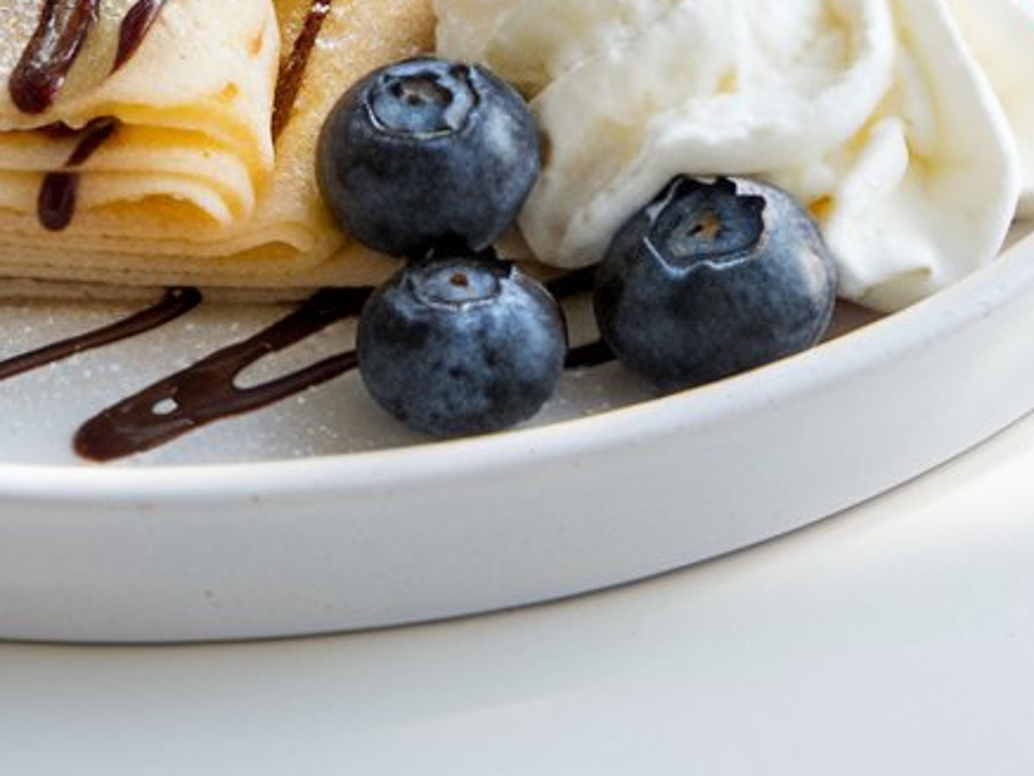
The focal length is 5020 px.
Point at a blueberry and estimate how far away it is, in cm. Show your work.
Location: (713, 282)
Endpoints: (599, 315), (824, 247)
Apparent span = sqrt((824 - 599)^2 + (315 - 247)^2) = 235 px
True span ≈ 2.3 cm
Distance from the camera = focal length * true span / apparent span = 5020 * 2.3 / 235 = 49.1 cm
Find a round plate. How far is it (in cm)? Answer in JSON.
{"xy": [13, 450], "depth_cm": 48.7}
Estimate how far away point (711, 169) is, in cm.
50.3
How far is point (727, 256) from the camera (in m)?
0.487
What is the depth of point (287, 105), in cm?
51.9
